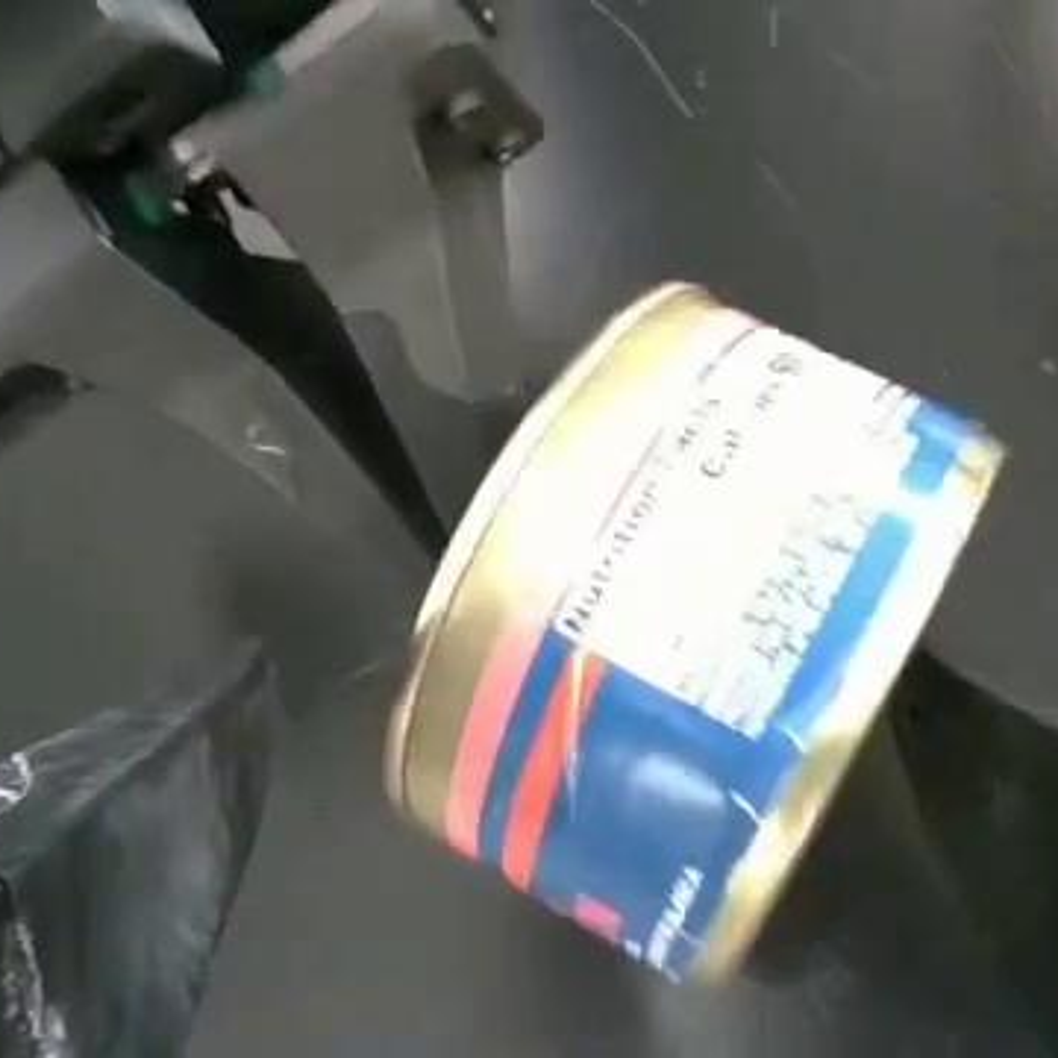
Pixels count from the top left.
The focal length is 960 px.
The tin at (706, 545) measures 0.05 meters across.
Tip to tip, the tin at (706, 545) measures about 0.07 meters.
